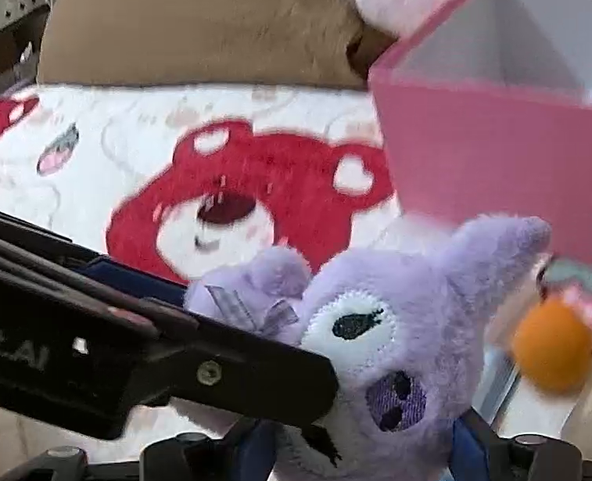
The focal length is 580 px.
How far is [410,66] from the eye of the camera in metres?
0.358

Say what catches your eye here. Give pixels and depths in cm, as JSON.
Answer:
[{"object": "orange ball", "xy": [552, 344], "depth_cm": 25.8}]

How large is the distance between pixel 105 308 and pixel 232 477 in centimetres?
3.6

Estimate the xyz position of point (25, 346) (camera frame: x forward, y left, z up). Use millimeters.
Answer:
(83, 42, -16)

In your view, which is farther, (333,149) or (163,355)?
(333,149)

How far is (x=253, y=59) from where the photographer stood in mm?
583

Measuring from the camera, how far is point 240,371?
115 mm

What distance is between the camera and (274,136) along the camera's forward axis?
51.8 centimetres

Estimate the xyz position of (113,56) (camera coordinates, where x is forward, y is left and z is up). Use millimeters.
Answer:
(725, 244, 244)

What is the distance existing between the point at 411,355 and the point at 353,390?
0.015 metres

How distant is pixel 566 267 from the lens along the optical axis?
32.0 cm

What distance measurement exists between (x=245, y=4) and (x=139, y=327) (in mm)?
557

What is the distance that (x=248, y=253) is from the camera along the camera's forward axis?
1.337 ft

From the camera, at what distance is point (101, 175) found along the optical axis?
1.849ft

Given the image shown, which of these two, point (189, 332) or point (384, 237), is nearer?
point (189, 332)

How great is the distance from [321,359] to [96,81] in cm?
74.0

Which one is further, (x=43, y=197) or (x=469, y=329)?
(x=43, y=197)

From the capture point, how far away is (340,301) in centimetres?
13.3
